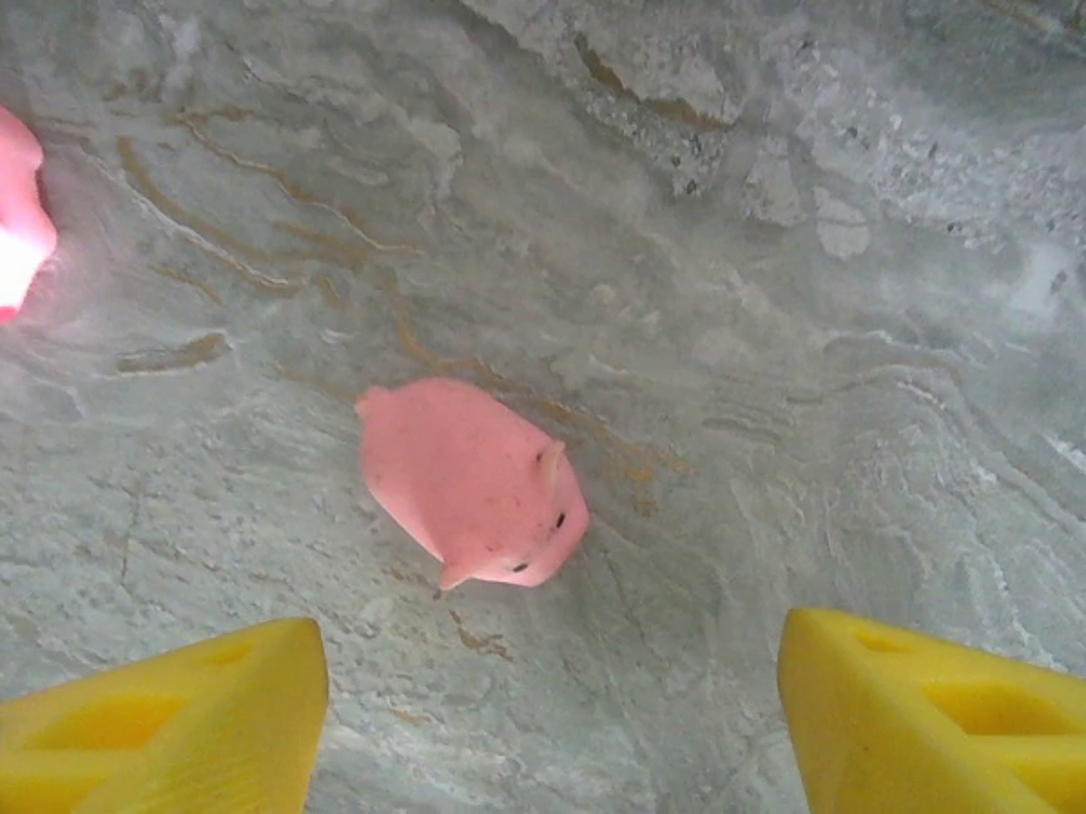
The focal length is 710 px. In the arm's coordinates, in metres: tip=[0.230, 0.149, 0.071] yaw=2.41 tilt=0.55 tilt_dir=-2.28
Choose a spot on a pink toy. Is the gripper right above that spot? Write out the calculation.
Pink toy: at (475, 483)
Going straight down, the gripper lands at: (553, 574)
Error right in the picture ≈ -0.013 m
Error up in the picture ≈ 0.021 m
Picture right, in the arm's axes = (cos(yaw), sin(yaw)) = (cos(2.41), sin(2.41)) = (-0.744, 0.668)
Picture up, in the arm's axes = (-sin(yaw), cos(yaw)) = (-0.668, -0.744)
Move = error right × picture right + error up × picture up = -0.013 × (-0.744, 0.668) + 0.021 × (-0.668, -0.744) = (-0.004, -0.024) m
Goal = tip + move = (0.230, 0.149) + (-0.004, -0.024) = (0.226, 0.125) m
Length of the move = √((-0.004)² + (-0.024)²) = 0.024 m
Lined up (within 0.02 m)? 0.024 ≥ 0.02, so no
